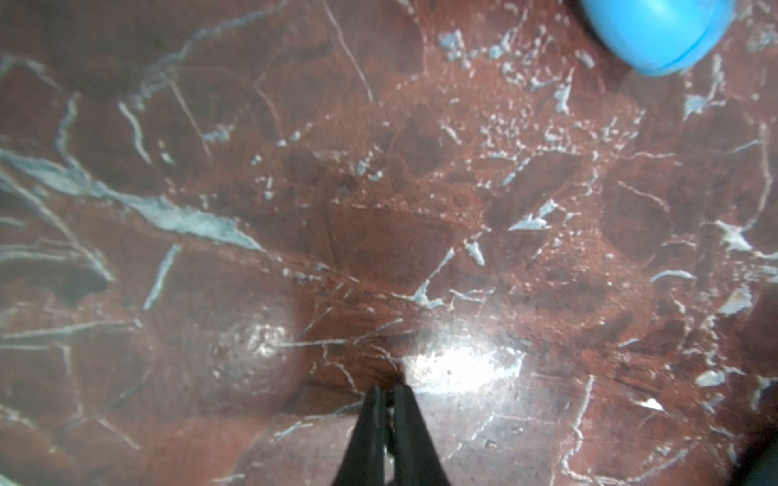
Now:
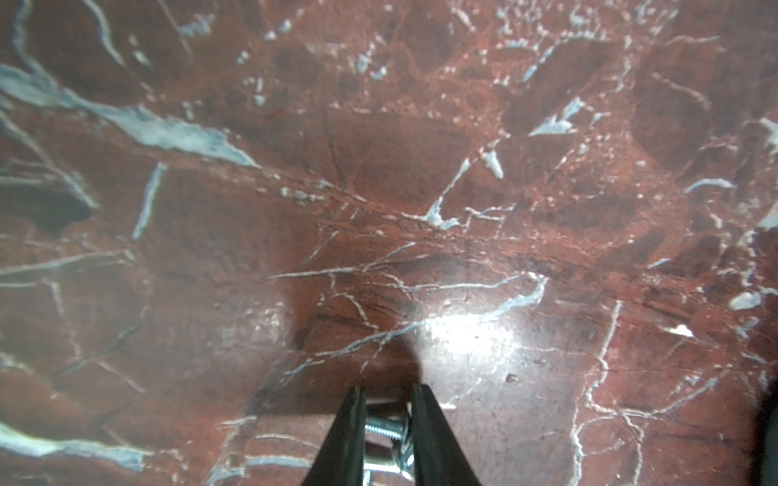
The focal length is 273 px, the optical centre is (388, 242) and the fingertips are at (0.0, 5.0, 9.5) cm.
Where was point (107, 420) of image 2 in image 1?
[100, 475]
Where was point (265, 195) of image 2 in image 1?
[268, 274]
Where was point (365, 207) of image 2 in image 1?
[358, 287]
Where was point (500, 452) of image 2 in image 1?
out of view
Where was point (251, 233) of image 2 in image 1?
[252, 307]
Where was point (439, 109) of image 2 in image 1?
[428, 206]
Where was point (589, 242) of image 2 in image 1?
[563, 322]
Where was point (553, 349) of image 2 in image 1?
[530, 419]
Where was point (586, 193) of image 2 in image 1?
[560, 280]
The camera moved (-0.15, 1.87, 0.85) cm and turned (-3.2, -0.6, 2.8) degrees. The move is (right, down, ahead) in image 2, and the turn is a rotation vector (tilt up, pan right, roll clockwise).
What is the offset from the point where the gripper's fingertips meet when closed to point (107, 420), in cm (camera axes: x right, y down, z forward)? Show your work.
In image 1: (100, 475)
Lens distortion: small
With the camera's turn undone = (100, 475) rotated by (3.2, 0.6, -2.8) degrees = (129, 460)
Shift in y = 460 - 420 = 40 px
Pixels from centre = 460 - 242 = 218 px
Depth = (focal length * move down - pixels from centre * move ahead) / shift = (273 * 1.87 - 218 * 0.85) / 40 = (510.51 - 185.3) / 40 = 325.21 / 40 = 8.1 cm
Right of the camera ≈ -8.3 cm
Down from the camera ≈ 5.0 cm
Offset = (right, down, depth) - fingertips = (-8.3, 5.0, 8.1) - (0.0, 5.0, 9.5) = (-8.3, 0.0, -1.4) cm
Would the fingertips close on that exact spot? no
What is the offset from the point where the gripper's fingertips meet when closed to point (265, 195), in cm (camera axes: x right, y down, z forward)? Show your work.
In image 1: (268, 274)
Lens distortion: small
With the camera's turn undone = (268, 274) rotated by (3.2, 0.6, -2.8) degrees = (273, 264)
Shift in y = 264 - 195 = 69 px
Pixels from centre = 264 - 242 = 22 px
Depth = (focal length * move down - pixels from centre * move ahead) / shift = (273 * 1.87 - 22 * 0.85) / 69 = (510.51 - 18.7) / 69 = 491.81 / 69 = 7.1 cm
Right of the camera = (x - centre x) * depth / focal length = (265 - 388) * 7.1 / 273 = -3.2 cm
Down from the camera = (y - centre y) * depth / focal length = (195 - 242) * 7.1 / 273 = -1.2 cm
Offset = (right, down, depth) - fingertips = (-3.2, -1.2, 7.1) - (0.0, 5.0, 9.5) = (-3.2, -6.2, -2.4) cm
Would the fingertips close on that exact spot? no
